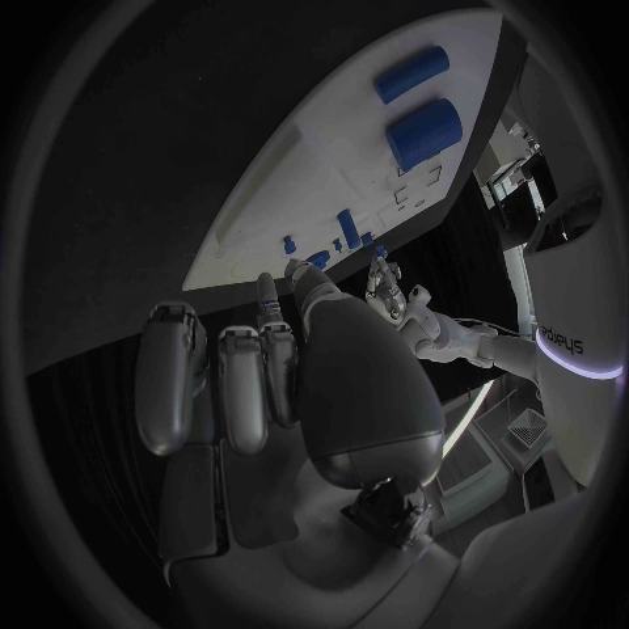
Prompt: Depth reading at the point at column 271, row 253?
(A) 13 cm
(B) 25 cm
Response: (B) 25 cm

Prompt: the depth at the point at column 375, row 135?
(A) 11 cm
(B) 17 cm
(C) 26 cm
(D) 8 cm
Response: (A) 11 cm

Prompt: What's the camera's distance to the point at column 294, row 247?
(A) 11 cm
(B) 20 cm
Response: (B) 20 cm

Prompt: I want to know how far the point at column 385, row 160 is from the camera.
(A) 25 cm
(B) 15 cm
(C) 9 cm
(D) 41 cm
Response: (B) 15 cm

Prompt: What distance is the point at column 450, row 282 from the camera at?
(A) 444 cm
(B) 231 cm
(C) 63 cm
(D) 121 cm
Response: (D) 121 cm

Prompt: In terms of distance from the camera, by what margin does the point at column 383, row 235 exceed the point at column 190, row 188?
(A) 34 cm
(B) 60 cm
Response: (A) 34 cm

